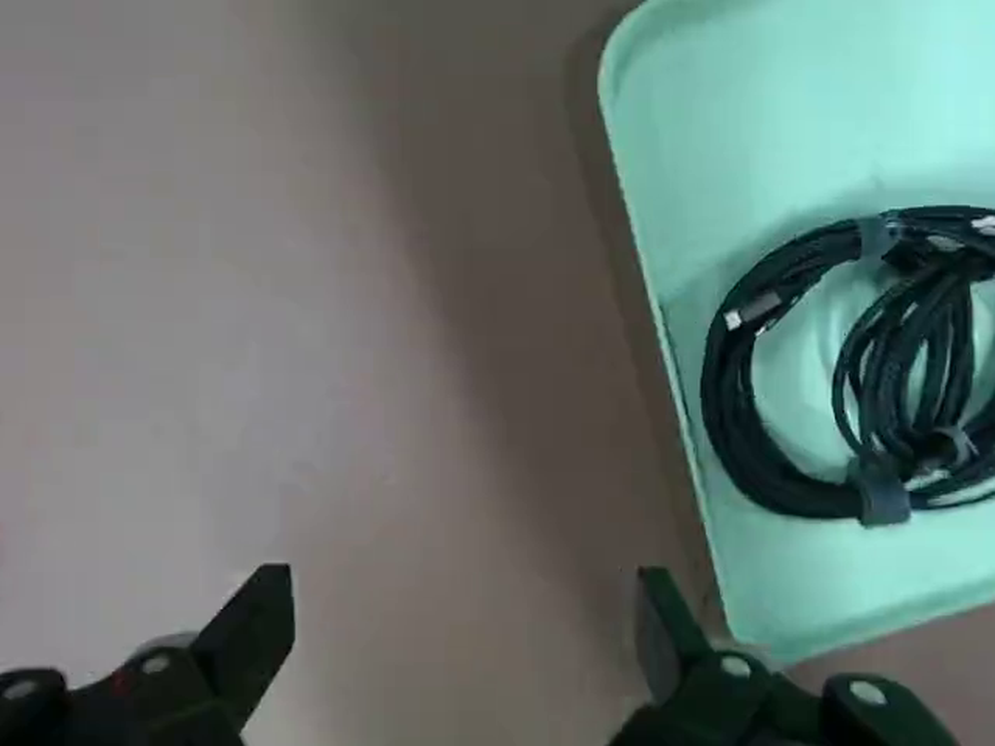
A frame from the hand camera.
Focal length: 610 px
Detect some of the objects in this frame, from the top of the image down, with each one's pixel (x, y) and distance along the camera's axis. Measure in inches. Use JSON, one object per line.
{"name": "mint green tray", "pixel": [736, 129], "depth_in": 11.5}
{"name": "coiled black cable", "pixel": [904, 373], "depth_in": 12.6}

